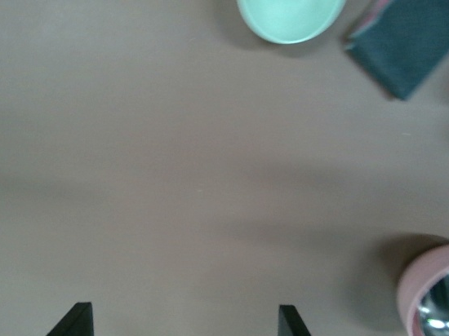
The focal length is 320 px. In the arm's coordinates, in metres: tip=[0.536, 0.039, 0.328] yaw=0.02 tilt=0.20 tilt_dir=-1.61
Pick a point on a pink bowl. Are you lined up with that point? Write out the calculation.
Pink bowl: at (434, 264)
Spot straight below the gripper: (202, 169)
Error right in the image ~ 0.335 m
Error up in the image ~ -0.131 m
Image right, in the arm's axes = (cos(yaw), sin(yaw)) = (cos(0.02), sin(0.02)) = (1.000, 0.020)
Image up, in the arm's axes = (-sin(yaw), cos(yaw)) = (-0.020, 1.000)
Move = error right * image right + error up * image up = 0.335 * (1.000, 0.020) + (-0.131) * (-0.020, 1.000) = (0.338, -0.124) m
Goal = tip + move = (0.536, 0.039) + (0.338, -0.124) = (0.874, -0.085) m
Length of the move = sqrt(0.338**2 + (-0.124)**2) = 0.360 m
Lined up (within 0.02 m)? 0.360 >= 0.02, so no
